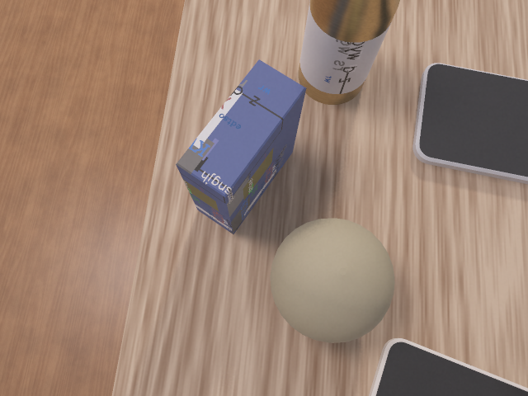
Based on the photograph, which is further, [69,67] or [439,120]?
[69,67]

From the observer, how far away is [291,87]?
0.218 m

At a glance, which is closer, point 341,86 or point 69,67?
point 341,86

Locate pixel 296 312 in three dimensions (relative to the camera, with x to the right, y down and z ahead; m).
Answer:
(0.016, 0.056, 0.219)

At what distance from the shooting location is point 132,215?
40.02 inches

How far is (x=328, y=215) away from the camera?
28.7 centimetres

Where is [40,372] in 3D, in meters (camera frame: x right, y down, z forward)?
(-0.463, 0.361, 0.919)

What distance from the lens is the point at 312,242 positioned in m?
0.221

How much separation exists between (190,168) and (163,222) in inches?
3.53

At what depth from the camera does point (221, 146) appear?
208 mm

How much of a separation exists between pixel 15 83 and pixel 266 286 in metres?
1.092

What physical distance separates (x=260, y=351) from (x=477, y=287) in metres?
0.140

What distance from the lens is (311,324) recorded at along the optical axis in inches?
8.57

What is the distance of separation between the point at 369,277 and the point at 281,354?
0.084m

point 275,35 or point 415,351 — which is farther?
point 275,35

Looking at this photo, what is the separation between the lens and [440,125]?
0.978 ft

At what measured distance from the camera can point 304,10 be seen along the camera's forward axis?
1.089 ft
